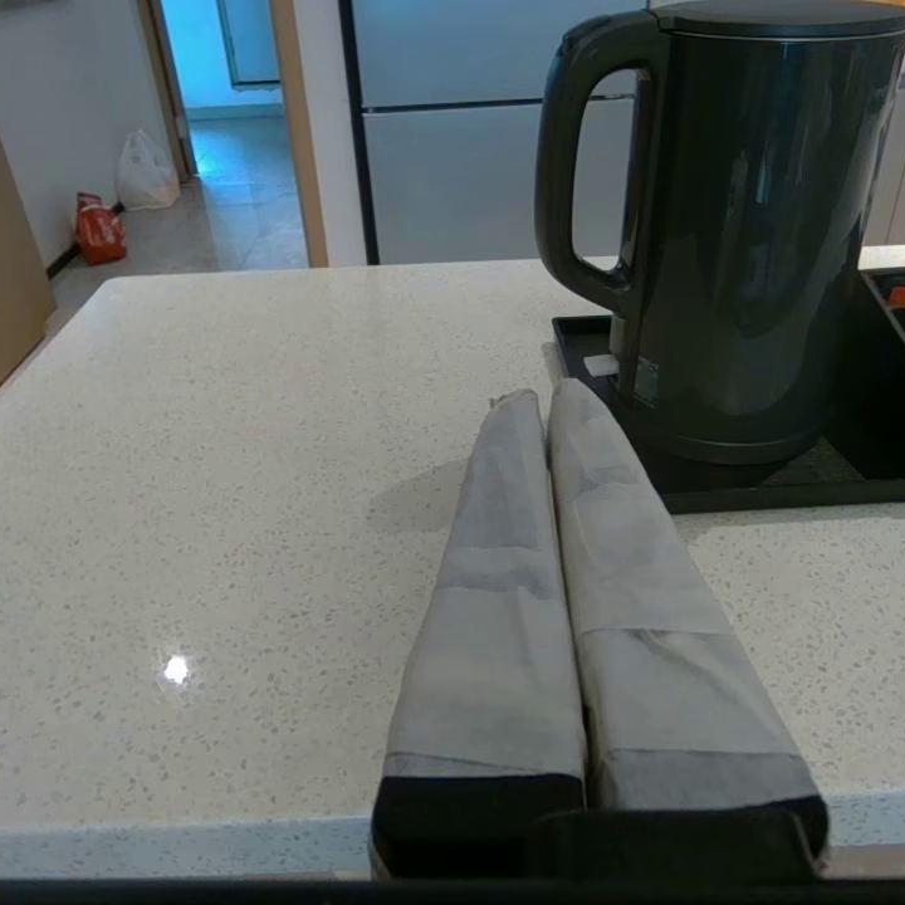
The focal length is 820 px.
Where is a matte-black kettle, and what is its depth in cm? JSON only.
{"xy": [766, 73], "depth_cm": 38.8}
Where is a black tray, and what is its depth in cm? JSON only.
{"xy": [845, 473], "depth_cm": 50.1}
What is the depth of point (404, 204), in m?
1.963
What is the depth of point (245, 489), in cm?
50.7
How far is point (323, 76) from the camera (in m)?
1.871
